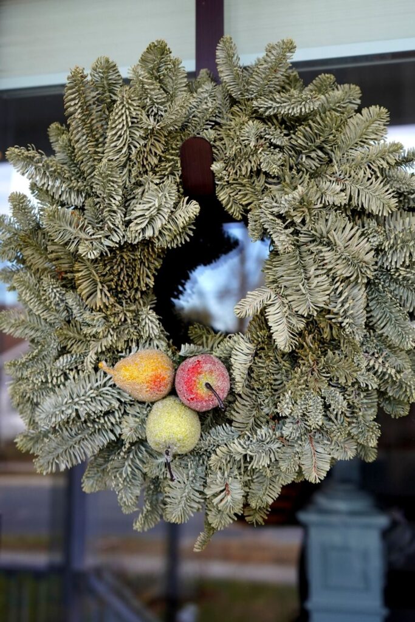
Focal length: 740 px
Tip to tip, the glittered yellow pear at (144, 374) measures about 9.0 centimetres.
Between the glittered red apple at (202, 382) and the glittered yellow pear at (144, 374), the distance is 7.1 centimetres.
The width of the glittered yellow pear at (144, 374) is 6.2 centimetres.
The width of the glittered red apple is 6.5 centimetres.
